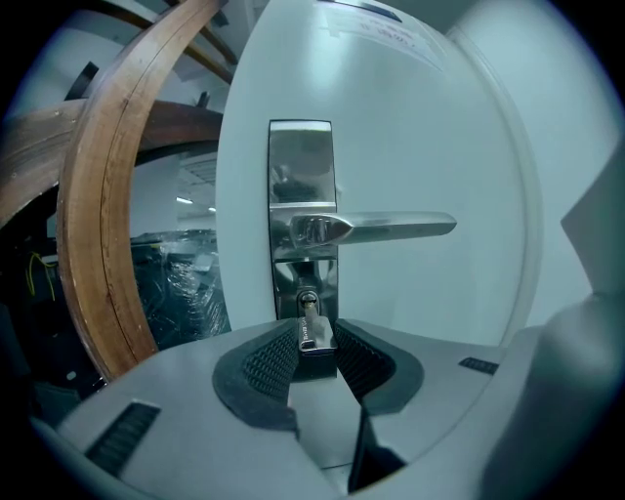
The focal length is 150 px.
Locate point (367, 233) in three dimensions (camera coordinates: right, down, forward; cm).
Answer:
(3.0, -0.9, 8.2)

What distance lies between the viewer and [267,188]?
13.1 centimetres

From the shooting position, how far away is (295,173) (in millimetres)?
131

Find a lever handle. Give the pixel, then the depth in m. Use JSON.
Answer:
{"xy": [391, 228], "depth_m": 0.084}

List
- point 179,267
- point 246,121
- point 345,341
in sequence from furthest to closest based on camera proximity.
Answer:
1. point 179,267
2. point 246,121
3. point 345,341

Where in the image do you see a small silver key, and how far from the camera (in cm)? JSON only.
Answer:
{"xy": [312, 328], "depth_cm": 9.9}

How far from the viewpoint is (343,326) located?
3.40 inches

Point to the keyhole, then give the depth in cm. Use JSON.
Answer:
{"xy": [306, 299], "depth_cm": 14.1}

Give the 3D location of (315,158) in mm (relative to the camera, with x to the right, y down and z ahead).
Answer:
(1, -90, 133)

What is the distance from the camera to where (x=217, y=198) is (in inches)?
4.98

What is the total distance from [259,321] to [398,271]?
6.67 inches

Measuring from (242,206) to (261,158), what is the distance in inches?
2.02

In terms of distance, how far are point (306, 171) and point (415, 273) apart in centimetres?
17.8

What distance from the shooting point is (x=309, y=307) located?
139mm

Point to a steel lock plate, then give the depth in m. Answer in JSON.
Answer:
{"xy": [302, 155], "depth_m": 0.130}

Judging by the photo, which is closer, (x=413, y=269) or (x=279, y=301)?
(x=279, y=301)

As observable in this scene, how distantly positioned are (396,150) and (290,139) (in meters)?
0.127

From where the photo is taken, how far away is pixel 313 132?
0.130 m

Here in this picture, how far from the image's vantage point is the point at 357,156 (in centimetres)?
14.2

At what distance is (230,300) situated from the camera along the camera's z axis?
0.137m

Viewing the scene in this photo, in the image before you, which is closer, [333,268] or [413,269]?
[333,268]
